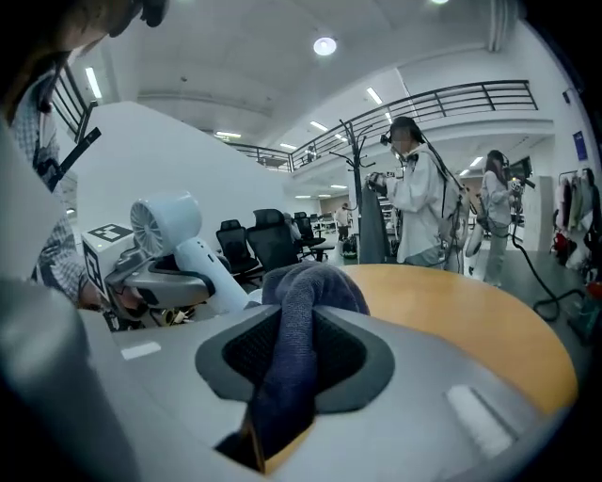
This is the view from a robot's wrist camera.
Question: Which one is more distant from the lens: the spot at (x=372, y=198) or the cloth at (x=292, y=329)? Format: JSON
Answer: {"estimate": "spot at (x=372, y=198)"}

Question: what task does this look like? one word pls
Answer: Grasping

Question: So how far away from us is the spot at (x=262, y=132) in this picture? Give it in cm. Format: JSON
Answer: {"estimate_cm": 492}

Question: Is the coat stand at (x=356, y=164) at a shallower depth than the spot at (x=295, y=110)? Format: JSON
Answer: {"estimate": true}

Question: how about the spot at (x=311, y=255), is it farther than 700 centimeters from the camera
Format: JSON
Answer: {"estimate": false}

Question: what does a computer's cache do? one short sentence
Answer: It keeps recently or often used data close by so it can be accessed faster.

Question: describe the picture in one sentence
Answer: A fisheye view from a gripper at a round wooden table in a bright, open office-like space, with dark fabric at the jaws, a light blue handheld fan-like device to the left, black office chairs, and people standing in the background.

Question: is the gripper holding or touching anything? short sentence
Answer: Yes, it appears to be gripping a piece of dark blue fabric.

